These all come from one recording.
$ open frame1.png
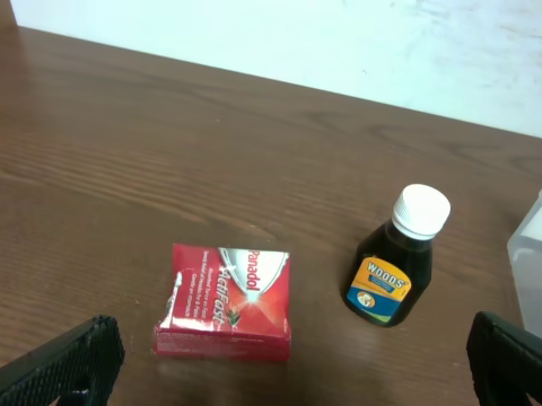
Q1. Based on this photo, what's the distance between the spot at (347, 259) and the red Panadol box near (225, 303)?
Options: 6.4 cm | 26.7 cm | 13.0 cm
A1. 13.0 cm

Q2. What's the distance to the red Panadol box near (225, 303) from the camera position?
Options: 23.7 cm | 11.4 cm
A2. 23.7 cm

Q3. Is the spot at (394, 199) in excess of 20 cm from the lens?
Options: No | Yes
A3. Yes

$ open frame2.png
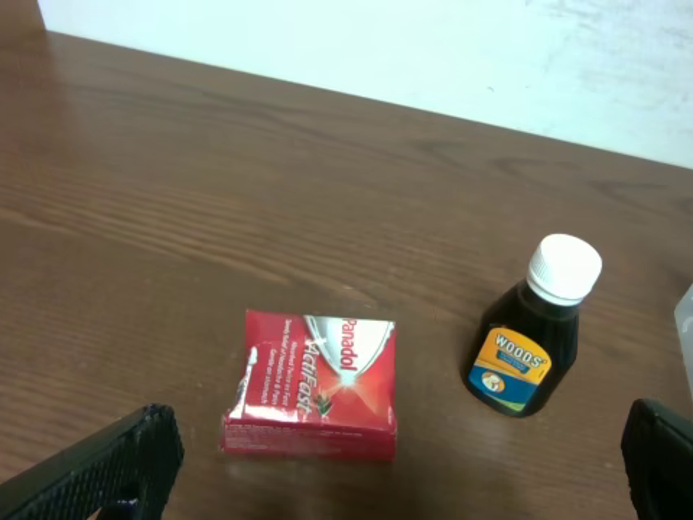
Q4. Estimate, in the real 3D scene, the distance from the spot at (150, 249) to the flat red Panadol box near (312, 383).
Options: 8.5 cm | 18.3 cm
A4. 18.3 cm

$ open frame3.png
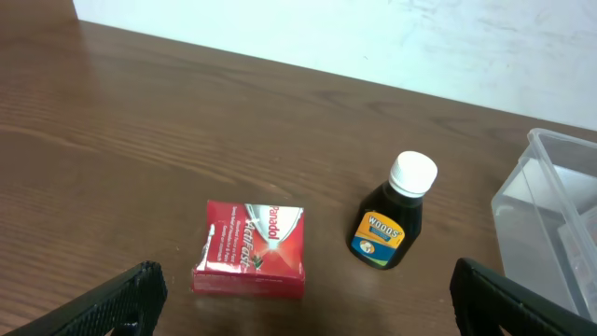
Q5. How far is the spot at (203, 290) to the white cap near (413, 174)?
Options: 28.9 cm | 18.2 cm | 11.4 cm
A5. 18.2 cm

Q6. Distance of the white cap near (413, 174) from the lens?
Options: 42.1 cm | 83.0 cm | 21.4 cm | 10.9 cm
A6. 21.4 cm

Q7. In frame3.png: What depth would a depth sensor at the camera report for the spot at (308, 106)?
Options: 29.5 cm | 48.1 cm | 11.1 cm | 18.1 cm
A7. 48.1 cm

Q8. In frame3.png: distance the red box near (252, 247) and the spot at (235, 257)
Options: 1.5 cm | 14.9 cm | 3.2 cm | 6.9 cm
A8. 1.5 cm

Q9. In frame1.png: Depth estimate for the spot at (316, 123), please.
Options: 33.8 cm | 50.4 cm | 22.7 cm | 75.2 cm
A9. 50.4 cm

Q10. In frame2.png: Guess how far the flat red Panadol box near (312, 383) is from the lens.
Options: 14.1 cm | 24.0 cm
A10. 24.0 cm

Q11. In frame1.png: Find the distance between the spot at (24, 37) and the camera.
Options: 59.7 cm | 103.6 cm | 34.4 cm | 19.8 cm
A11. 59.7 cm

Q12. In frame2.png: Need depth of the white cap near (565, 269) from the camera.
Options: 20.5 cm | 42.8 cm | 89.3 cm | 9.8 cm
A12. 20.5 cm

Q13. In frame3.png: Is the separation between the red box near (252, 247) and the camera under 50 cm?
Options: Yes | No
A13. Yes

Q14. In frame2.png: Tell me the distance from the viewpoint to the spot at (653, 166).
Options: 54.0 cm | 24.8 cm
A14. 54.0 cm

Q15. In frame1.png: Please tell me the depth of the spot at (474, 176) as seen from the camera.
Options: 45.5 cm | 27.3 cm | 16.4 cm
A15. 45.5 cm

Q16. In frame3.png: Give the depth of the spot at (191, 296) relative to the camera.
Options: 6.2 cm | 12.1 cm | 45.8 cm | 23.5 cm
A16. 23.5 cm

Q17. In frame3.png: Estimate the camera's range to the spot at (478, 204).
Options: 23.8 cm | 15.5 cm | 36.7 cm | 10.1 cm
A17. 36.7 cm

